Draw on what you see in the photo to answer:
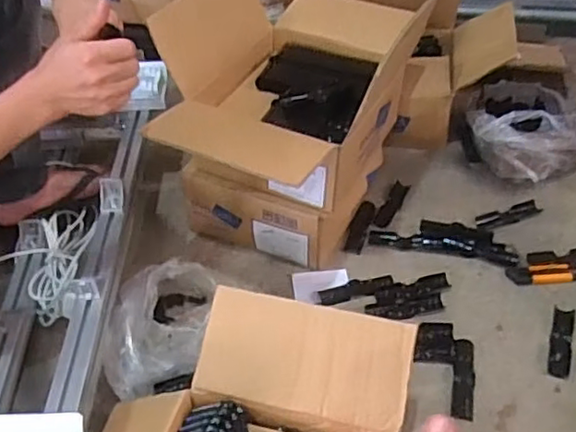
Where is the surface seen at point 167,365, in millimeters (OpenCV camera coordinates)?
(-174, 215, 902)

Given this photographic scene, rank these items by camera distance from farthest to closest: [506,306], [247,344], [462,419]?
1. [506,306]
2. [462,419]
3. [247,344]

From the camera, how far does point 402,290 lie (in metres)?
1.038

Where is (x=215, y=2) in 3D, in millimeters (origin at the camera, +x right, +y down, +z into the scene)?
(-128, -379, 1105)

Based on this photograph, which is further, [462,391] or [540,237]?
[540,237]

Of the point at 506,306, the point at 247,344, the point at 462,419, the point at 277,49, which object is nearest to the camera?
the point at 247,344

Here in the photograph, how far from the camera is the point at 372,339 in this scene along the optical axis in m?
0.766

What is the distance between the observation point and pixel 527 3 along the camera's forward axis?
5.964 ft

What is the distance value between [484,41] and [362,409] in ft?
2.921

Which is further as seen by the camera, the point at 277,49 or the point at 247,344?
the point at 277,49

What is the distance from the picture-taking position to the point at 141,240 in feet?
3.904

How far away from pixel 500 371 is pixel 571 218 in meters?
0.386

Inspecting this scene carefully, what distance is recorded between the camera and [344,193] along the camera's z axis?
1.022 metres

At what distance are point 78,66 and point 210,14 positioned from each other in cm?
46.7

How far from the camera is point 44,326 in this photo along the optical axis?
100.5 centimetres

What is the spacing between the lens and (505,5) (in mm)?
1421

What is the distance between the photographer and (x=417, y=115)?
1268 millimetres

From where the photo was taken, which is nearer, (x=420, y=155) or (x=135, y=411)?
(x=135, y=411)

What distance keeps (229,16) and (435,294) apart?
620 mm

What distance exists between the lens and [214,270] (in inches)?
42.96

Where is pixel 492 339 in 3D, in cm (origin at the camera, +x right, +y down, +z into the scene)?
(31.4, 18.9, 95.8)

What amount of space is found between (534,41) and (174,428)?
1.438m

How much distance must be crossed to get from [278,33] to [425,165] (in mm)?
402
